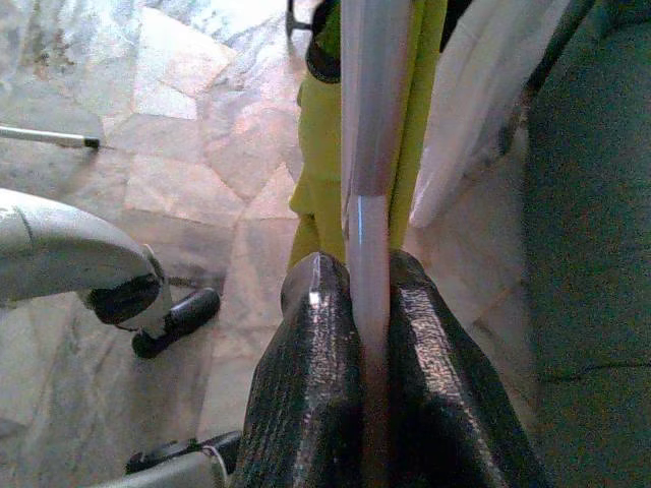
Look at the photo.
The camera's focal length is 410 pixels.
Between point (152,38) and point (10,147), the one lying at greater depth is point (152,38).
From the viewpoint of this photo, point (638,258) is 0.523m away.
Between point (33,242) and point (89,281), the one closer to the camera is point (33,242).
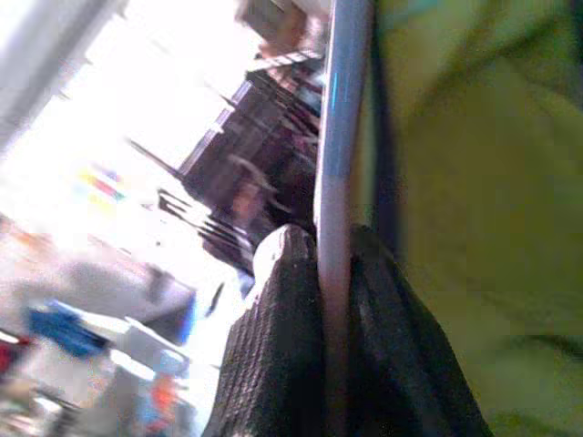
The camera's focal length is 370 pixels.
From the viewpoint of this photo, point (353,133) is 0.070m away.
